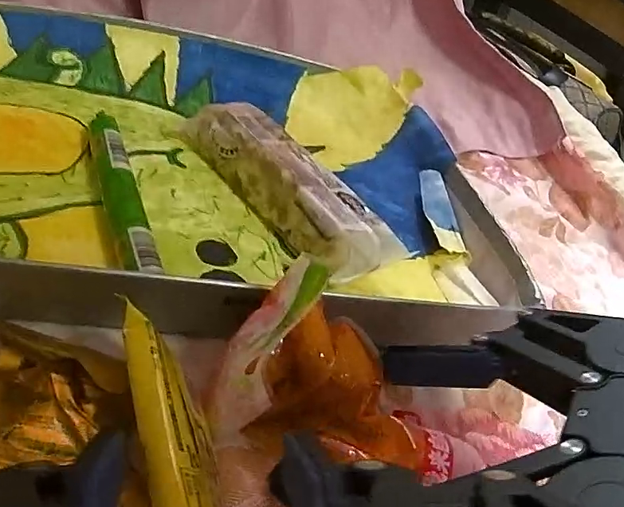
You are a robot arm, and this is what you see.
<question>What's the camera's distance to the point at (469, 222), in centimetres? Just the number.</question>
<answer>36.8</answer>
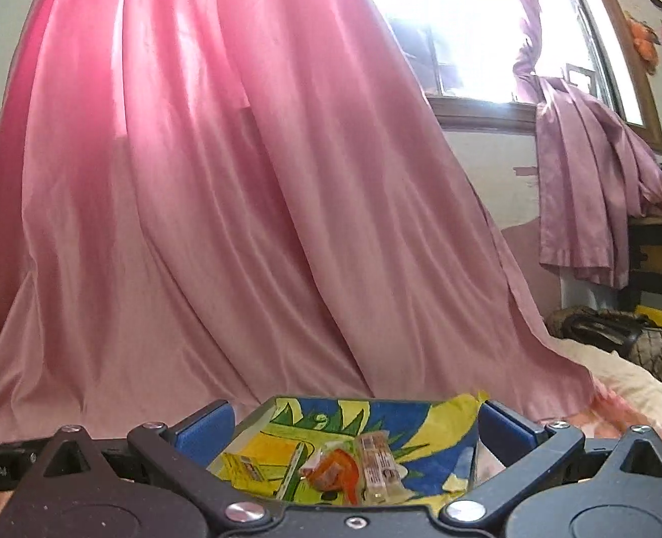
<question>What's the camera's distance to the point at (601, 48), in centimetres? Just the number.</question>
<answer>85.4</answer>
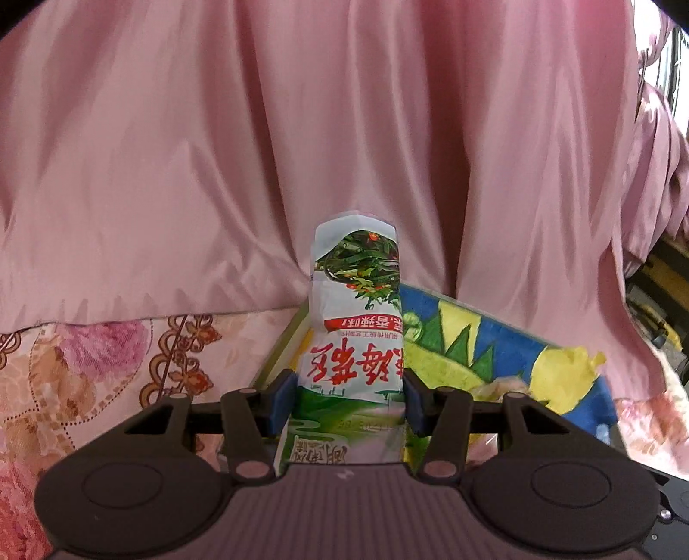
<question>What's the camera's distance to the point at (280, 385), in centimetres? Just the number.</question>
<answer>11.2</answer>
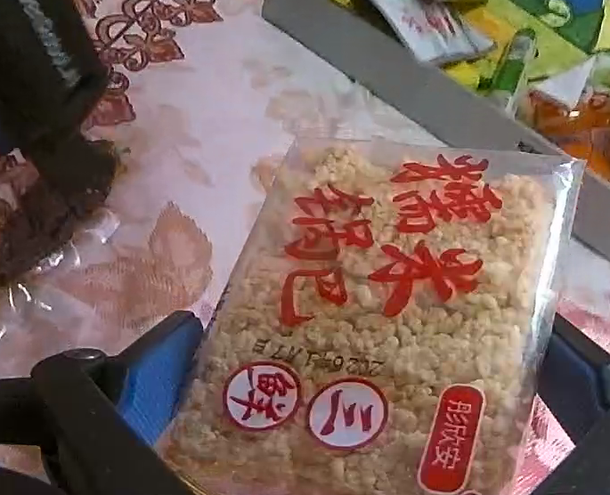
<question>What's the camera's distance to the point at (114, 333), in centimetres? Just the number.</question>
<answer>20.9</answer>
